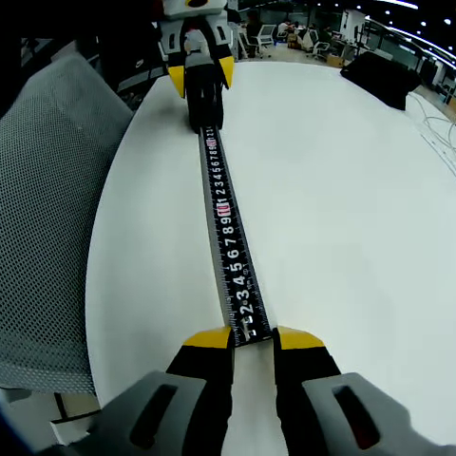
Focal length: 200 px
the tape measure at (243, 308) measured width: 2.7 cm
depth of the tape measure at (243, 308): 12.3 cm
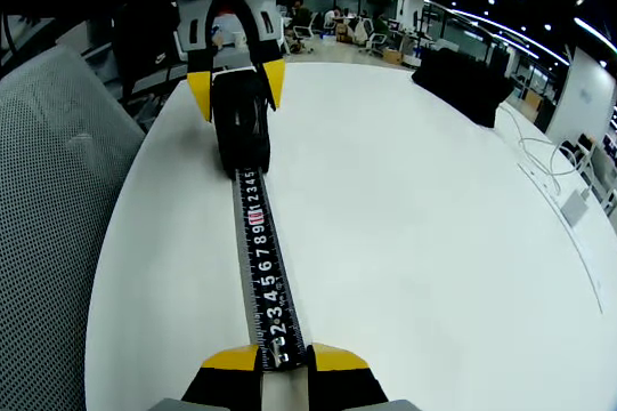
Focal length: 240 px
depth of the tape measure at (277, 331): 12.0 cm
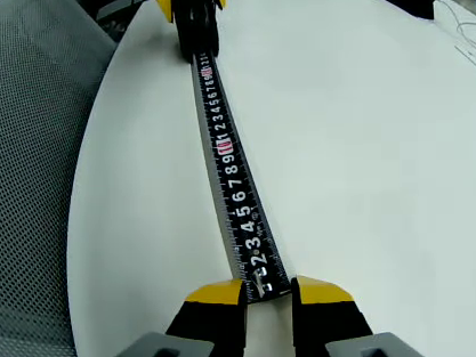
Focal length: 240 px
depth of the tape measure at (255, 259): 12.3 cm
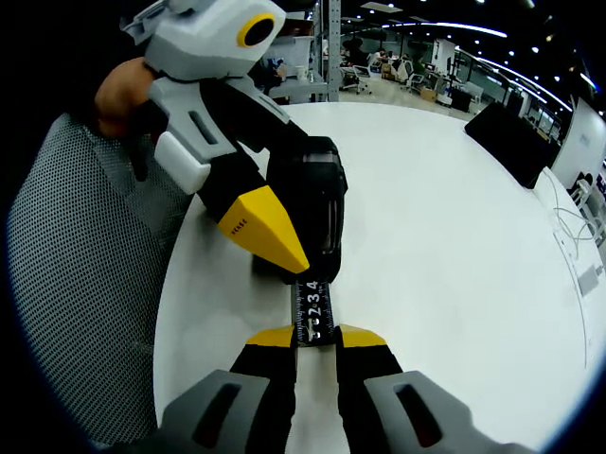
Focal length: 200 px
depth of the tape measure at (312, 311): 11.3 cm
